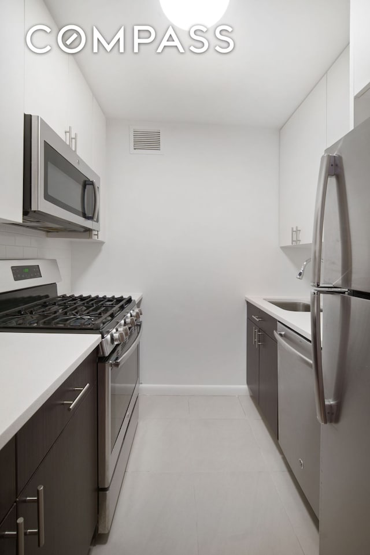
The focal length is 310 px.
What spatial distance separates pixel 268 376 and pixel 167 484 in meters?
0.91

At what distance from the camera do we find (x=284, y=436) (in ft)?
5.85

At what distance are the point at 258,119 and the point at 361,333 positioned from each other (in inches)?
94.8

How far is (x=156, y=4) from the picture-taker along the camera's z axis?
59.9 inches

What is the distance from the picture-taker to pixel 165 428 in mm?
2266

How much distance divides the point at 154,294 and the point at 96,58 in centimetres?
177

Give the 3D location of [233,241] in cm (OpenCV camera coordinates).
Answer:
(45, -33, 287)

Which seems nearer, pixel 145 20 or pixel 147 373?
pixel 145 20

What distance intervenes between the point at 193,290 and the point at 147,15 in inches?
76.8

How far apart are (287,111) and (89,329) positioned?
234 centimetres

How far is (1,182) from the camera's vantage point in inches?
43.7

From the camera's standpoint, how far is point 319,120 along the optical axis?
203 cm

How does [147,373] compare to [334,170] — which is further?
[147,373]

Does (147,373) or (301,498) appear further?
(147,373)

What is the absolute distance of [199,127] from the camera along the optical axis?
110 inches

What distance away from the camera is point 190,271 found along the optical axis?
2852 mm

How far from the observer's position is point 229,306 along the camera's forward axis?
9.45ft

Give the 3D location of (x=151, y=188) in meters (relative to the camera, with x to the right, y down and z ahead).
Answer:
(-0.30, -0.80, 2.81)

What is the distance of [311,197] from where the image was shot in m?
2.13

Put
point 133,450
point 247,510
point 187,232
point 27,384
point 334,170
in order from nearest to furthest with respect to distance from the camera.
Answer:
point 27,384, point 334,170, point 247,510, point 133,450, point 187,232

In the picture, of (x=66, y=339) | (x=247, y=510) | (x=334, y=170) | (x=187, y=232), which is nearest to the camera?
(x=334, y=170)

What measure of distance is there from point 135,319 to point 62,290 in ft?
3.42

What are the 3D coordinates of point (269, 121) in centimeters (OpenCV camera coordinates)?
(73, -136, 272)
